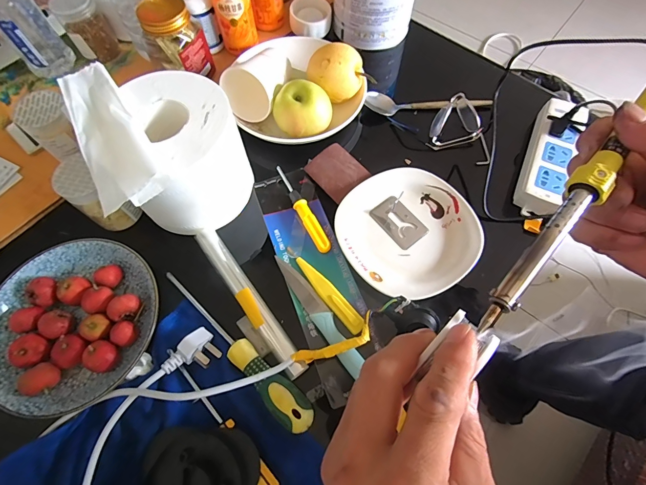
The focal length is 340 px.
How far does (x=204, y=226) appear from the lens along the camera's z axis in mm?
414

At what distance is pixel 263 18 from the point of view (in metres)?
0.542

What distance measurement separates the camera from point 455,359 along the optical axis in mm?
172

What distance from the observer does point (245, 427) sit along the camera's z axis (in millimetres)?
328

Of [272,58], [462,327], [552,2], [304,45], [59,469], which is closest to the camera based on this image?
[462,327]

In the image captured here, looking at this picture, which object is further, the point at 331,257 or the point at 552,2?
the point at 552,2

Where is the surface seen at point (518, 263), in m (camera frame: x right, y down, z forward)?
(0.115, 0.013, 0.202)

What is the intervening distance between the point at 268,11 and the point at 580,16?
1.517 meters

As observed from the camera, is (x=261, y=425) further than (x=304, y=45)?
No

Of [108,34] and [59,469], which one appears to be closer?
[59,469]

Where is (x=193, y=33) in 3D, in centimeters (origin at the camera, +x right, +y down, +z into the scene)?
(-17.3, -27.8, 45.7)

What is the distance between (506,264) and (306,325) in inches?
15.49

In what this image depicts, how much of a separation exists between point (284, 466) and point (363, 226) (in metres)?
0.265

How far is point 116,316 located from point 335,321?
0.229 m

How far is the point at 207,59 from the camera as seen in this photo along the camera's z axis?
49.2 centimetres

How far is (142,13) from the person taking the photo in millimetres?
431

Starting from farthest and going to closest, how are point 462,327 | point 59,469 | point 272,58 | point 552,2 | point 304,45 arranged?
point 552,2, point 304,45, point 272,58, point 59,469, point 462,327

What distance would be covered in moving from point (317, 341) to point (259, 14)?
50.3 cm

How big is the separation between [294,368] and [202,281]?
0.653 feet

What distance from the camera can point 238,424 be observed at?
329 mm

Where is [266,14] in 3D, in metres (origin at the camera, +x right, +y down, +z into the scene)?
(-0.089, -0.357, 0.537)

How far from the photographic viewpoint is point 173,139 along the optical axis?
0.335m

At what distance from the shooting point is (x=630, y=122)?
0.211 m
